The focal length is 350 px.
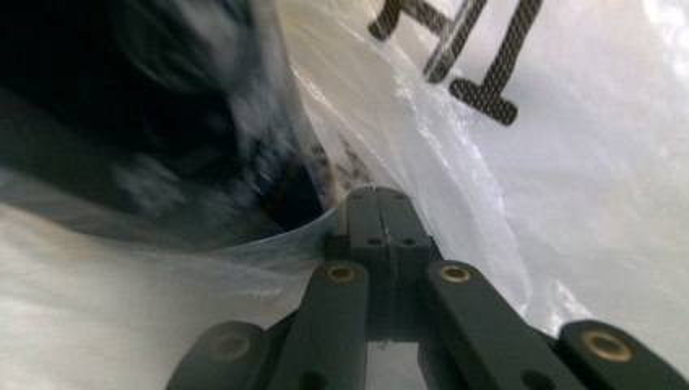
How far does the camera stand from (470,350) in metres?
0.06

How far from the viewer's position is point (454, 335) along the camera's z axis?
0.06 m

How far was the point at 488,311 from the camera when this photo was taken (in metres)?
0.06

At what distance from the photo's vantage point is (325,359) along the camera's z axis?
0.05 m

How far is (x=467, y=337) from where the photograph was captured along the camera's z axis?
0.188ft

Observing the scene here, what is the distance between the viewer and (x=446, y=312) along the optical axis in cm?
6.4

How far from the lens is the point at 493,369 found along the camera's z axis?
50mm
